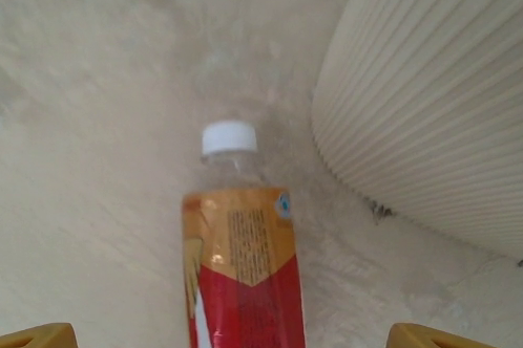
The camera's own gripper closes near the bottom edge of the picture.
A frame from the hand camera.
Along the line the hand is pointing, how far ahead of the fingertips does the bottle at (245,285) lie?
81mm
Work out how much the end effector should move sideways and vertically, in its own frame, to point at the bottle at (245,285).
right: 6mm; down: 50mm
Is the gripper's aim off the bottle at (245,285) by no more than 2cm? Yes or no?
no
